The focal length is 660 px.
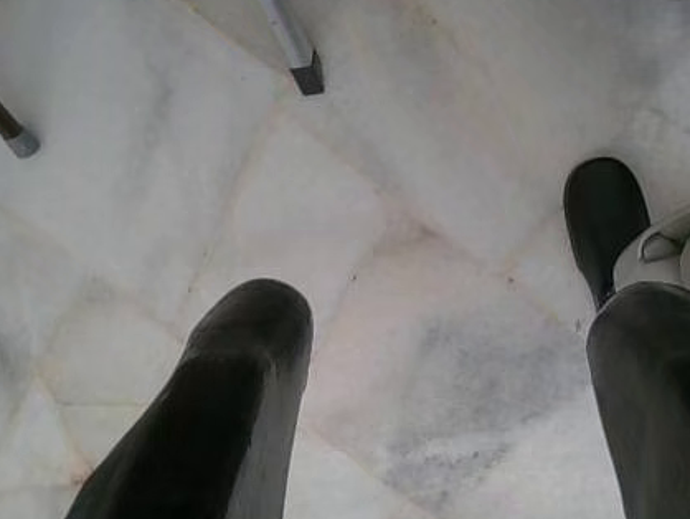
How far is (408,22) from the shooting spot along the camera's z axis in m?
0.59

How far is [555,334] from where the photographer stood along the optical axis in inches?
23.80

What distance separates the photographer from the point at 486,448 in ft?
2.08

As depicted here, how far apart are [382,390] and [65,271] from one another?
13.98 inches

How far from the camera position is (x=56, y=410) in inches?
29.49

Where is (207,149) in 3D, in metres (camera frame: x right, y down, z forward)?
(-0.132, -0.105, 0.655)

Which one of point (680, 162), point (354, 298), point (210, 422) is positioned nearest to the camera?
point (210, 422)

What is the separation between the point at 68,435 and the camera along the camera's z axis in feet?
2.46

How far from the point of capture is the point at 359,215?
632 millimetres

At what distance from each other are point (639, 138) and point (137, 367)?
548mm

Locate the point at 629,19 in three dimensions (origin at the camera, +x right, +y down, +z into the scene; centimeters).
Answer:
(24.3, -20.5, 55.2)

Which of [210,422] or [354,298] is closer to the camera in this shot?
[210,422]

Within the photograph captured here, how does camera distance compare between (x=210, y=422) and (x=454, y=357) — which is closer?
(x=210, y=422)

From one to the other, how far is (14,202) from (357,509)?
0.48 m

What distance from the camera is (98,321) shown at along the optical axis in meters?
0.71

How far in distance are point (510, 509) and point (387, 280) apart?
0.26 metres

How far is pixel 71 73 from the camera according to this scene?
675 mm

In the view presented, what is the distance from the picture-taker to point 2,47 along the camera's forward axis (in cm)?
68.8

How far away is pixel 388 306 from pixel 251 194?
0.563ft

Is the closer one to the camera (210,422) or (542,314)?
(210,422)

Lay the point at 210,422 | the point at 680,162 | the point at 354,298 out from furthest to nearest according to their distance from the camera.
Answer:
the point at 354,298
the point at 680,162
the point at 210,422

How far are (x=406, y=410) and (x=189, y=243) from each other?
274mm

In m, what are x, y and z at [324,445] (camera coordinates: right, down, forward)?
(-0.021, 0.192, 0.674)
